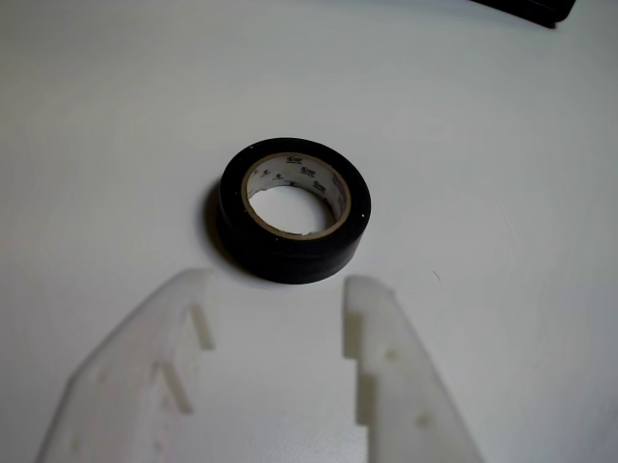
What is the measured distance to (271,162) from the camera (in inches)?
10.06

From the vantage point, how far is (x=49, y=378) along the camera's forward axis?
0.668ft

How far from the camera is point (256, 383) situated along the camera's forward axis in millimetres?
219

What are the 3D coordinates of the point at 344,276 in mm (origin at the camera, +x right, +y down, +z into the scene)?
(47, 50, 263)

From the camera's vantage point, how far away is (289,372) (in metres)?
0.225

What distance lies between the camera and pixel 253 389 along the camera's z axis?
0.217 meters

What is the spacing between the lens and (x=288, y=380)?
0.222 m

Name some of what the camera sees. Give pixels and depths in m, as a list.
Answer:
- black tape roll (294, 209): 0.283 m

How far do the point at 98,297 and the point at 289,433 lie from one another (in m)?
0.221

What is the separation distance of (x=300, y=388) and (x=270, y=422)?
0.036m

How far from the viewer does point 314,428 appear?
0.211 metres

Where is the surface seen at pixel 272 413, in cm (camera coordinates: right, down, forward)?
(-2.6, 16.2, 21.2)

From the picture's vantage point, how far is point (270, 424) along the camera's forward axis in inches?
8.22
